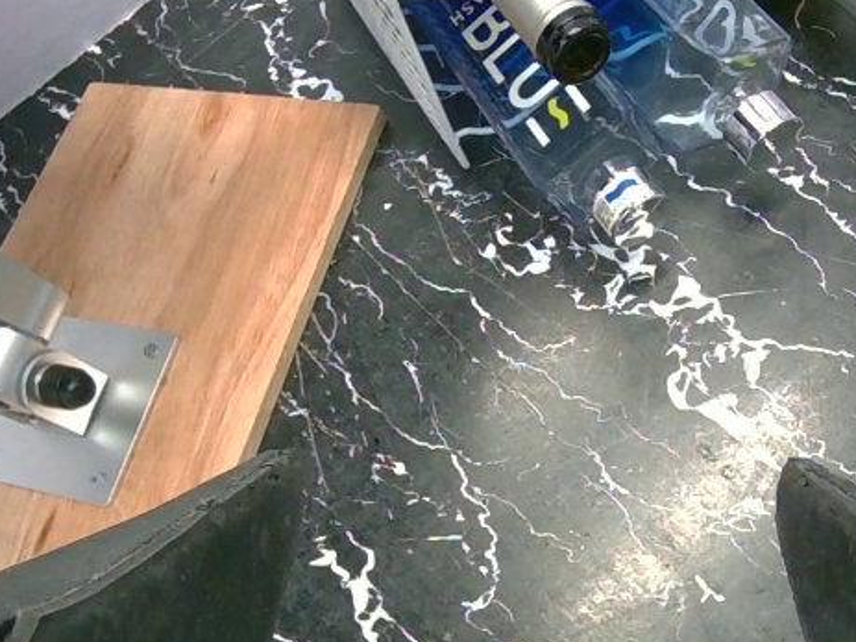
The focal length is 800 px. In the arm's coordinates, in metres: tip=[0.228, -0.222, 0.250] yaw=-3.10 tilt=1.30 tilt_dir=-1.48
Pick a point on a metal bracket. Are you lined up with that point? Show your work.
Metal bracket: pixel (26, 454)
Where the gripper would land if lowered vertically: (628, 625)
Error right in the image ≈ -0.323 m
Error up in the image ≈ 0.092 m
Image right, in the arm's axes = (cos(yaw), sin(yaw)) = (cos(-3.10), sin(-3.10)) = (-0.999, -0.042)
Image up, in the arm's axes = (-sin(yaw), cos(yaw)) = (0.042, -0.999)
Move = error right × image right + error up × image up = -0.323 × (-0.999, -0.042) + 0.092 × (0.042, -0.999) = (0.327, -0.078) m
Goal = tip + move = (0.228, -0.222) + (0.327, -0.078) = (0.555, -0.300) m
Distance to move = √(0.327² + (-0.078)²) = 0.336 m
Lined up (within 0.02 m)? 0.336 ≥ 0.02, so no
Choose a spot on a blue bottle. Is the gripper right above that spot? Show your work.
Blue bottle: pixel (566, 128)
Where the gripper would land if lowered vertically: (628, 625)
Error right in the image ≈ -0.016 m
Error up in the image ≈ 0.219 m
Image right, in the arm's axes = (cos(yaw), sin(yaw)) = (cos(-3.10), sin(-3.10)) = (-0.999, -0.042)
Image up, in the arm's axes = (-sin(yaw), cos(yaw)) = (0.042, -0.999)
Move = error right × image right + error up × image up = -0.016 × (-0.999, -0.042) + 0.219 × (0.042, -0.999) = (0.025, -0.218) m
Goal = tip + move = (0.228, -0.222) + (0.025, -0.218) = (0.253, -0.440) m
Distance to move = √(0.025² + (-0.218)²) = 0.219 m
Lined up (within 0.02 m)? 0.219 ≥ 0.02, so no
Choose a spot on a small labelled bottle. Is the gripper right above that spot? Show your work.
Small labelled bottle: pixel (561, 28)
Where the gripper would land if lowered vertically: (628, 625)
Error right in the image ≈ -0.007 m
Error up in the image ≈ 0.197 m
Image right, in the arm's axes = (cos(yaw), sin(yaw)) = (cos(-3.10), sin(-3.10)) = (-0.999, -0.042)
Image up, in the arm's axes = (-sin(yaw), cos(yaw)) = (0.042, -0.999)
Move = error right × image right + error up × image up = -0.007 × (-0.999, -0.042) + 0.197 × (0.042, -0.999) = (0.015, -0.197) m
Goal = tip + move = (0.228, -0.222) + (0.015, -0.197) = (0.243, -0.419) m
Distance to move = √(0.015² + (-0.197)²) = 0.198 m
Lined up (within 0.02 m)? 0.198 ≥ 0.02, so no
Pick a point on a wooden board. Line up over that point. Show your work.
Wooden board: pixel (180, 222)
Where the gripper would land if lowered vertically: (628, 625)
Error right in the image ≈ -0.259 m
Error up in the image ≈ 0.234 m
Image right, in the arm's axes = (cos(yaw), sin(yaw)) = (cos(-3.10), sin(-3.10)) = (-0.999, -0.042)
Image up, in the arm's axes = (-sin(yaw), cos(yaw)) = (0.042, -0.999)
Move = error right × image right + error up × image up = -0.259 × (-0.999, -0.042) + 0.234 × (0.042, -0.999) = (0.269, -0.223) m
Goal = tip + move = (0.228, -0.222) + (0.269, -0.223) = (0.497, -0.445) m
Distance to move = √(0.269² + (-0.223)²) = 0.349 m
Lined up before moving (within 0.02 m)? 0.349 ≥ 0.02, so no
